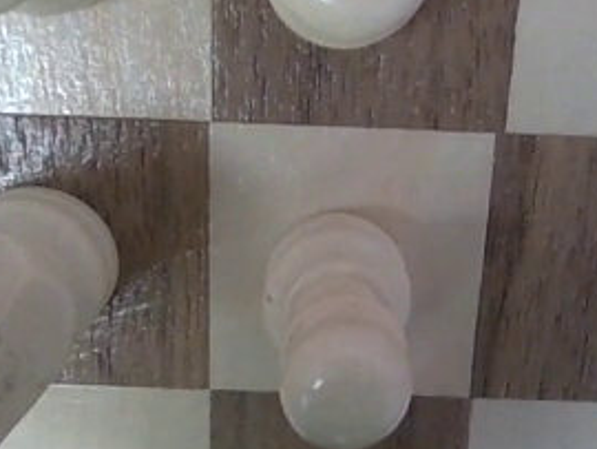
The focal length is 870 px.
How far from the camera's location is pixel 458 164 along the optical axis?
0.295ft

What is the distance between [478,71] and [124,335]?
1.88 inches

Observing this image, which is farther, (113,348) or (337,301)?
(113,348)

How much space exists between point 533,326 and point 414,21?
1.41 inches

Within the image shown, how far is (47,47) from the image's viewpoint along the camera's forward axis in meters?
0.088

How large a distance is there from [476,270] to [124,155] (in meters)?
0.039

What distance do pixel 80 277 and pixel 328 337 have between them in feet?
0.089

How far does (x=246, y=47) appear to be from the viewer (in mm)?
88

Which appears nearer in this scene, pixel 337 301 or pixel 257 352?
pixel 337 301

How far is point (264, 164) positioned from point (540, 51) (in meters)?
0.030

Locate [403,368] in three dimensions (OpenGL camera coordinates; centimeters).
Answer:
(0.9, -1.2, -7.2)

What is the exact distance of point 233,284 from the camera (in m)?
0.095

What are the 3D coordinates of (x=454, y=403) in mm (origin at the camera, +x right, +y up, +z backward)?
(18, -21, -98)

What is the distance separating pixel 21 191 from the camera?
9.0 centimetres

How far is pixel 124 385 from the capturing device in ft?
0.326

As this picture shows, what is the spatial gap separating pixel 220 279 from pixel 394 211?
0.020 metres

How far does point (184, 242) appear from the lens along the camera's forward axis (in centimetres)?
9.4

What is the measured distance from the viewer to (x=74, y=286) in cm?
8.3

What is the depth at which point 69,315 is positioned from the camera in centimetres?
7.9

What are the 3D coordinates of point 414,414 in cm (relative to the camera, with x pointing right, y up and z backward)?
(1.3, -2.2, -9.9)
